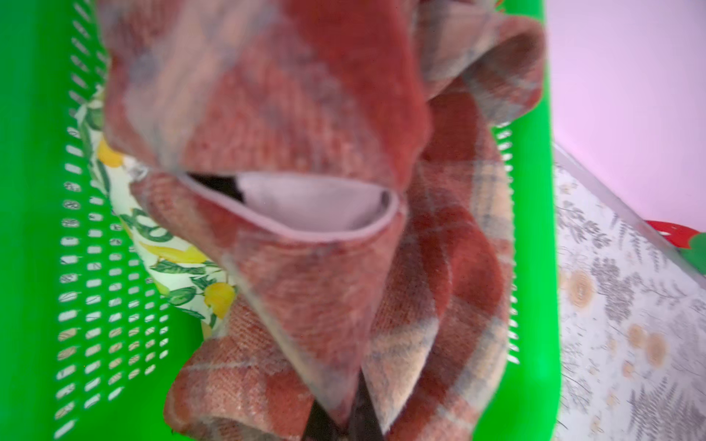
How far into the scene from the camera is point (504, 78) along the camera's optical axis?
13.0 centimetres

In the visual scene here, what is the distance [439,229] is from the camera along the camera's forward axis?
0.114m

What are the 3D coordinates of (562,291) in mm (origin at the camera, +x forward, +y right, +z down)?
(280, 249, 64)

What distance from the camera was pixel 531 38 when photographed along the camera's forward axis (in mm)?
117

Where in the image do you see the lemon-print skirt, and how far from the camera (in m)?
(179, 267), 0.125 m

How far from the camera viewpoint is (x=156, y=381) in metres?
0.149

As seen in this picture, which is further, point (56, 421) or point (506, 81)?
point (506, 81)

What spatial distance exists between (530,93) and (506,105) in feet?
0.036

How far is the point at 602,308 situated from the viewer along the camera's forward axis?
0.295 meters

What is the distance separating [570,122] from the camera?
0.900 feet

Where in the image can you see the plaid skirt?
(305, 114)

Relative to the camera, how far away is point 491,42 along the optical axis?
0.385 ft

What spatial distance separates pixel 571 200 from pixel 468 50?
27.6 cm

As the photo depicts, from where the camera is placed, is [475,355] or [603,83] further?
[603,83]

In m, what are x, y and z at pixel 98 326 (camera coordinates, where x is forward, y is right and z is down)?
(0.119, -0.118, 0.043)

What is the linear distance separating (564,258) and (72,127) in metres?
0.417

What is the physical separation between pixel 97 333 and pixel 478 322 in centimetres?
18.1

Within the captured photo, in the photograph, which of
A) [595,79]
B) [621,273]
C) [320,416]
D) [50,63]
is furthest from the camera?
[621,273]

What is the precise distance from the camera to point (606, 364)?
29.2 centimetres
